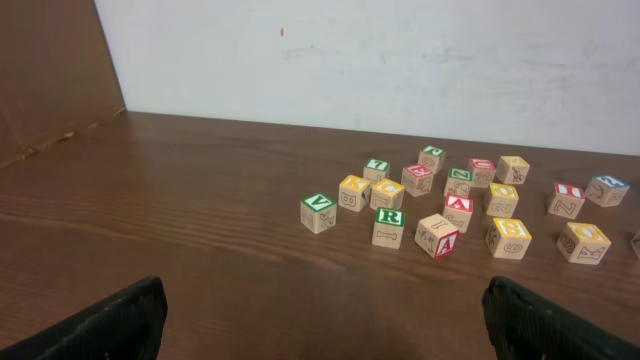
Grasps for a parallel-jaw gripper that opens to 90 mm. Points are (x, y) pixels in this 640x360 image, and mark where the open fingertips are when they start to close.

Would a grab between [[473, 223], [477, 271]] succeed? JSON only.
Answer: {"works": false, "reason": "slips"}

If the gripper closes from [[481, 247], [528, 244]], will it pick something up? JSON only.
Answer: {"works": true}

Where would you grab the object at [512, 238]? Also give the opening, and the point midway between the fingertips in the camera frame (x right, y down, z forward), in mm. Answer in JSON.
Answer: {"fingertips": [[480, 224], [534, 269]], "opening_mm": 72, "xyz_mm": [195, 68, 343]}

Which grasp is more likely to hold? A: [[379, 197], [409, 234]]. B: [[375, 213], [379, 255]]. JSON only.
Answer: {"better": "B", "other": "slips"}

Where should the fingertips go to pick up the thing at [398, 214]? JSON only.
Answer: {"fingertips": [[369, 215], [403, 257]]}

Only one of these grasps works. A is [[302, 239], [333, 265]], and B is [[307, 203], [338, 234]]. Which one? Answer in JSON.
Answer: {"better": "B", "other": "misses"}

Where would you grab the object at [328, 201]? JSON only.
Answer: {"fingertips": [[289, 230], [345, 208]]}

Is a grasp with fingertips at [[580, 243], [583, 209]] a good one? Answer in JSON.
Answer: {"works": false, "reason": "finger_hits_object"}

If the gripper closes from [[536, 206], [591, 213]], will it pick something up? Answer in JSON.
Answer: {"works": true}

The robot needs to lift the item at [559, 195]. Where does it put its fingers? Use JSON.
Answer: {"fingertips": [[537, 200], [585, 212]]}

